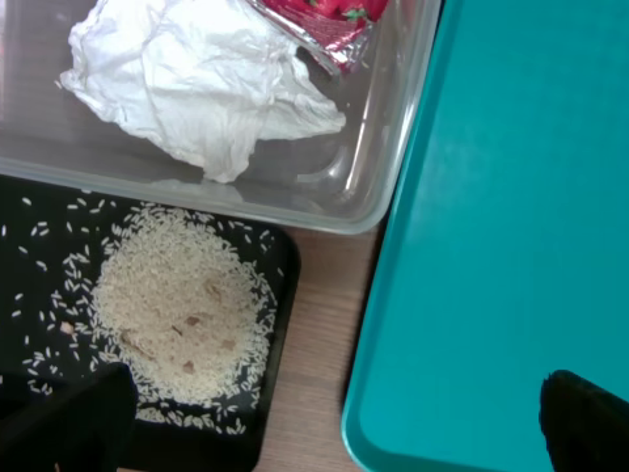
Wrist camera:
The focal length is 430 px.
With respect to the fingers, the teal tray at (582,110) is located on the right.
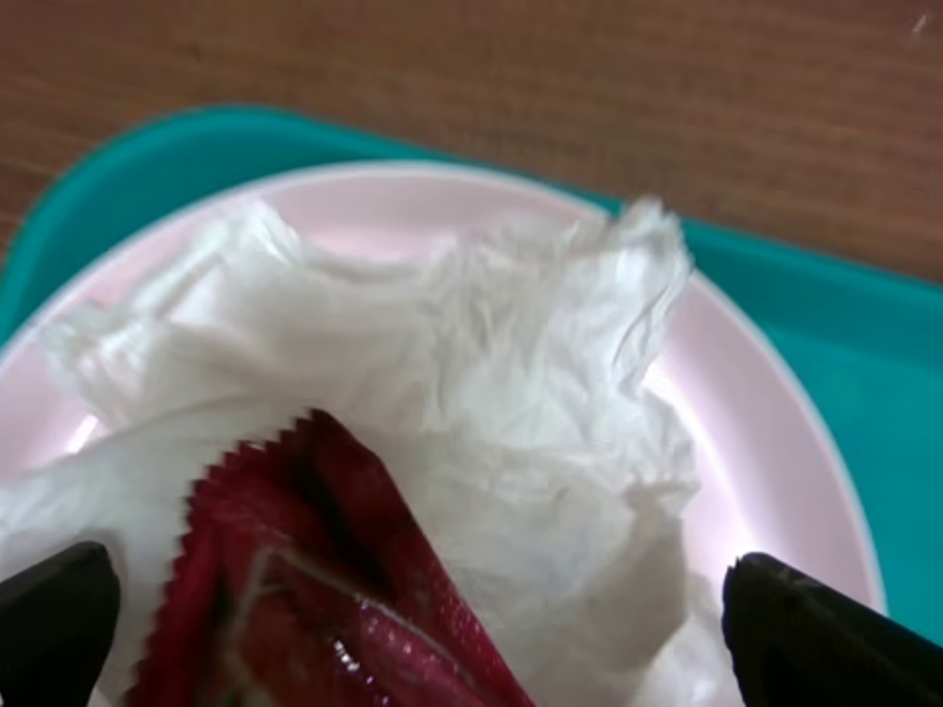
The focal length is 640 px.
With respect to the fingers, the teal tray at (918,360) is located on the right.
